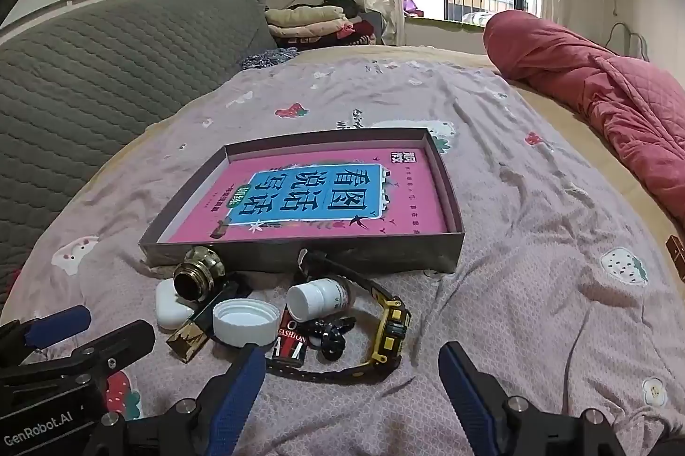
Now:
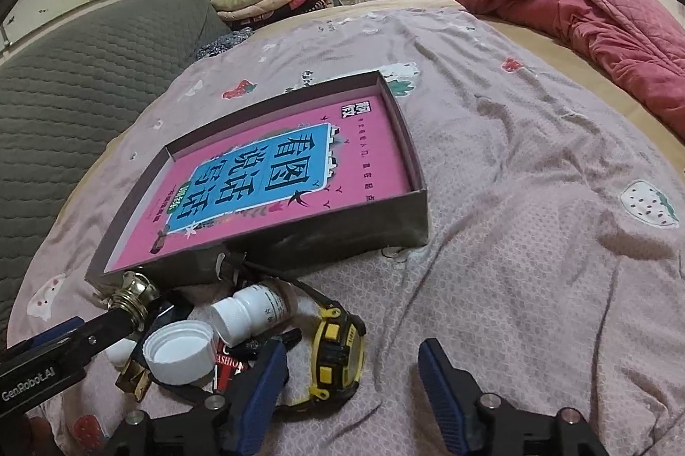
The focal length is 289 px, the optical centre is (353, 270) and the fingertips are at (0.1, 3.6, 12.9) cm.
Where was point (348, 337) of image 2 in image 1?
[406, 321]
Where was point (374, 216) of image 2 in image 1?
[420, 246]
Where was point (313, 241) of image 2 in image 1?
[371, 255]
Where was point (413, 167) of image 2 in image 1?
[453, 215]
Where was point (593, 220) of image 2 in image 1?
[576, 272]
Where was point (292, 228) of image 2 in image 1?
[355, 243]
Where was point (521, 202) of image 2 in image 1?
[524, 253]
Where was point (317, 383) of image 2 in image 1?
[379, 350]
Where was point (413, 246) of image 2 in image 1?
[445, 272]
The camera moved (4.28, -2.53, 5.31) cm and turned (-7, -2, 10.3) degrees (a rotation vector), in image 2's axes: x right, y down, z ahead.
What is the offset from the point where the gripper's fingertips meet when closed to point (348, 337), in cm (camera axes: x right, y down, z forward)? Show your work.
In image 1: (406, 321)
Lens distortion: small
Corrected for the turn = (406, 321) rotated by (7, 2, -10.3) degrees = (421, 275)
Parallax in x = 421 - 348 = 73 px
Pixels from centre = 421 - 353 = 68 px
Depth = (focal length * move right - pixels from centre * move ahead) / parallax = (289 * 4.28 - 68 * 5.31) / 73 = (1236.92 - 361.08) / 73 = 875.84 / 73 = 12.0 cm
Right of the camera = (x - centre x) * depth / focal length = (348 - 353) * 12.0 / 289 = -0.2 cm
Down from the camera = (y - centre y) * depth / focal length = (337 - 270) * 12.0 / 289 = 2.8 cm
Offset = (right, down, depth) - fingertips = (-0.2, 2.8, 12.0) - (0.1, 3.6, 12.9) = (-0.3, -0.8, -0.9) cm
Between the fingers? maybe
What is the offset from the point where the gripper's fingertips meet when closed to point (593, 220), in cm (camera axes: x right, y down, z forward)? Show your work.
In image 1: (576, 272)
Lens distortion: too large to triangulate
Depth ≈ 14.0 cm
Right of the camera ≈ 15.9 cm
Down from the camera ≈ -3.4 cm
Offset = (right, down, depth) - fingertips = (15.9, -3.4, 14.0) - (0.1, 3.6, 12.9) = (15.8, -7.0, 1.1) cm
Between the fingers? no
